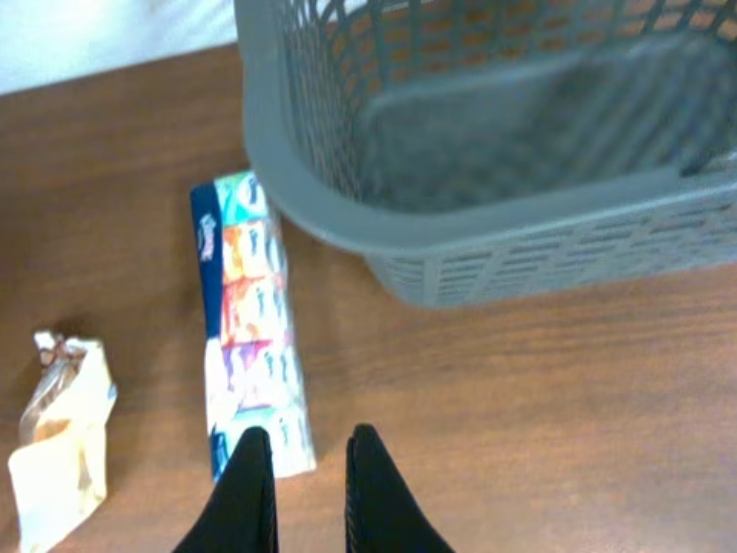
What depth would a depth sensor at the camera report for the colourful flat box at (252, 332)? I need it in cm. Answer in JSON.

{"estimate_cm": 40.7}

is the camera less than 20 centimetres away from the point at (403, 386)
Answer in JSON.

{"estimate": false}

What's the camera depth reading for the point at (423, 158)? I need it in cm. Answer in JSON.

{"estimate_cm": 47.9}

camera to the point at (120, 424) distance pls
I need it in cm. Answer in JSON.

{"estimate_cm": 44.9}

